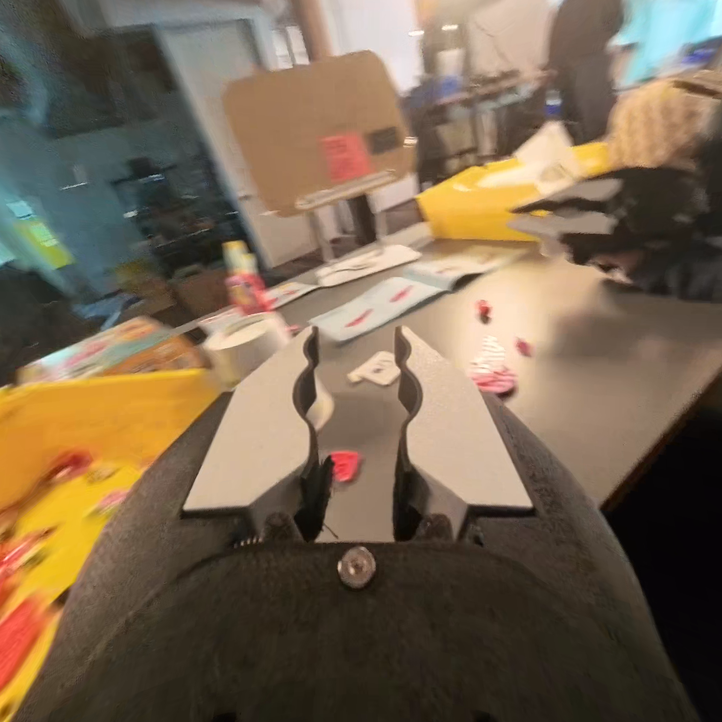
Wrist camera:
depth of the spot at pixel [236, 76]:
131 in
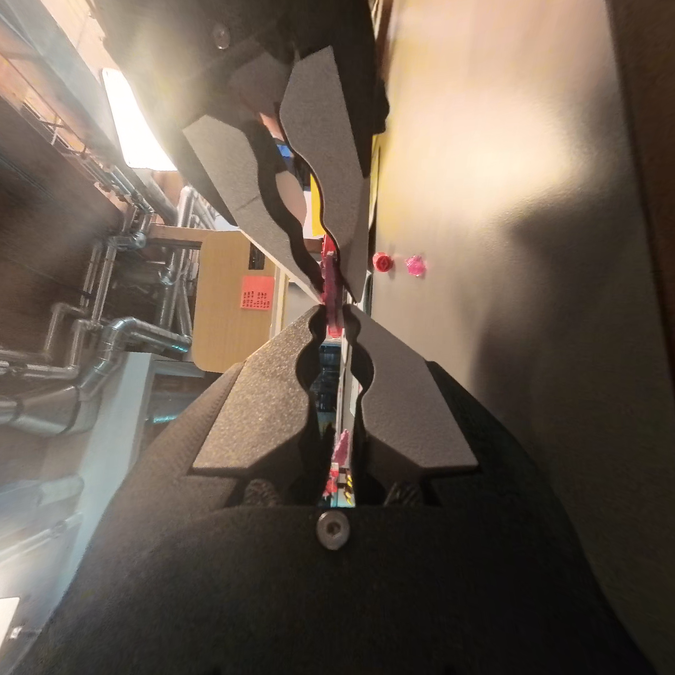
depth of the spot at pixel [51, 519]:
93 in
